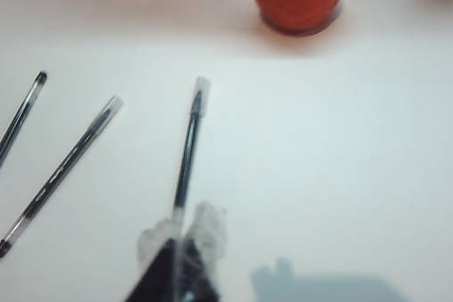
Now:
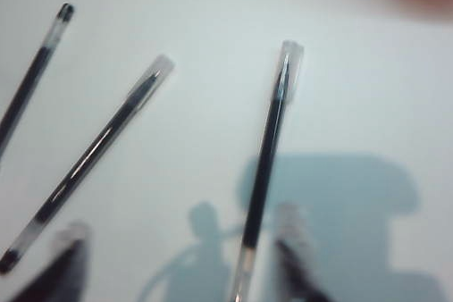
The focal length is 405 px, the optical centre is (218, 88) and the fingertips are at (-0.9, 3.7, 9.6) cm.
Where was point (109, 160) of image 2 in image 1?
[78, 170]
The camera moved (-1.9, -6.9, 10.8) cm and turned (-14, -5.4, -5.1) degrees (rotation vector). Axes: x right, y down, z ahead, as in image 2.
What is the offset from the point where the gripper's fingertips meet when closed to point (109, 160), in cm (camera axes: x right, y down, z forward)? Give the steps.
Same point in image 1: (78, 170)
Lens distortion: small
Corrected for the turn = (78, 170) rotated by (14, 5.4, 5.1) degrees = (119, 59)
Parallax in y = 59 - 160 = -101 px
Pixels from centre = 59 - 88 = -29 px
Depth = (focal length * move down - pixels from centre * move ahead) / parallax = (405 * (-6.9) - (-29) * 10.8) / (-101) = (-2794.5 - (-313.2)) / (-101) = -2481.3 / (-101) = 24.6 cm
Right of the camera = (x - centre x) * depth / focal length = (109 - 218) * 24.6 / 405 = -6.6 cm
Down from the camera = (y - centre y) * depth / focal length = (160 - 88) * 24.6 / 405 = 4.4 cm
Offset = (right, down, depth) - fingertips = (-6.6, 4.4, 24.6) - (-0.9, 3.7, 9.6) = (-5.7, 0.7, 15.0) cm
Between the fingers? no
